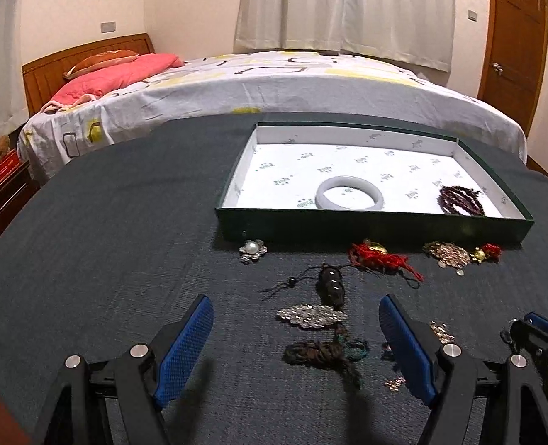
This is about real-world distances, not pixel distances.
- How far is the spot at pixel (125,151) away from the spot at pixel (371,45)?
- Approx. 183.9 cm.
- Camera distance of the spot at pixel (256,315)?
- Approx. 16.3 cm.
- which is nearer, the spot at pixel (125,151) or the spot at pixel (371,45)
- The spot at pixel (125,151).
